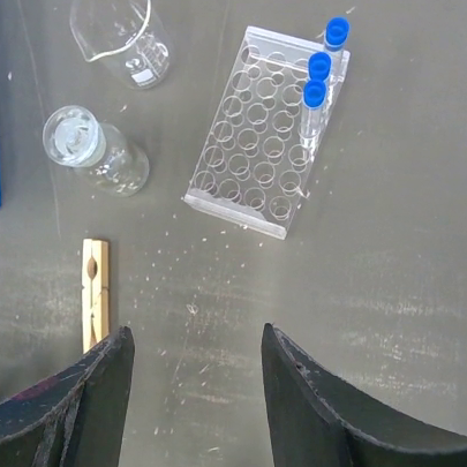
Trading the positions of the small flask @ [78, 143] and the blue cap @ [338, 28], which of them, the blue cap @ [338, 28] or the small flask @ [78, 143], moves to the right?
=> the small flask
If the arm slides the small flask @ [78, 143] to the left in the image, does that move it toward or away from the blue cap @ [338, 28]?
=> away from
